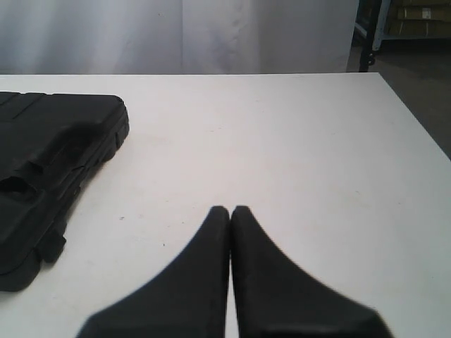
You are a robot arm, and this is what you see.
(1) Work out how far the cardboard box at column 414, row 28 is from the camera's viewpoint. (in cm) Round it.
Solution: Around 255 centimetres.
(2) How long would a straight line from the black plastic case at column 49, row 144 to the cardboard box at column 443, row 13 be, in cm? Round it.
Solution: About 290 centimetres.
